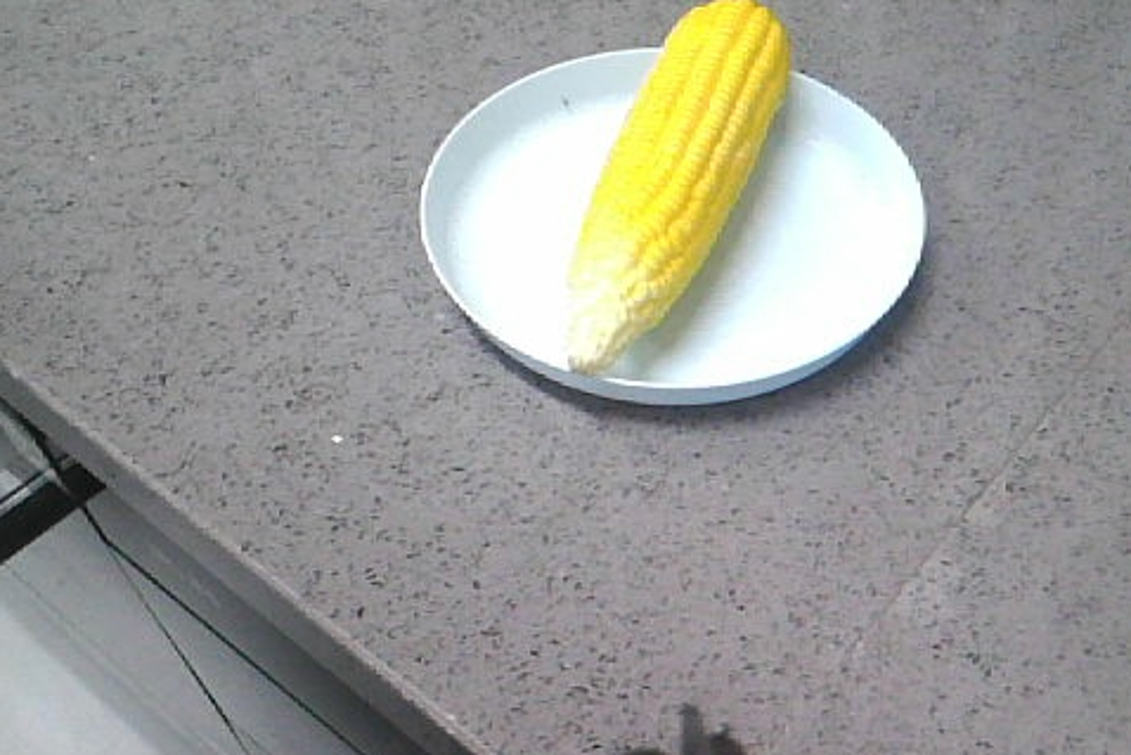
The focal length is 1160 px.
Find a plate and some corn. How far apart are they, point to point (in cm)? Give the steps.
Plate: pixel (817, 254), depth: about 43.7 cm
Corn: pixel (689, 140), depth: about 40.4 cm
Offset across the image: about 5.8 cm
Depth offset = 43.7 - 40.4 = 3.3 cm
Distance = sqrt(offset across the image^2 + depth offset^2) = sqrt(5.8^2 + 3.3^2) = 6.7 cm
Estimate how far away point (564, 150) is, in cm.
46.8
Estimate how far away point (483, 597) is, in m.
0.35
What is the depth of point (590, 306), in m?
0.37
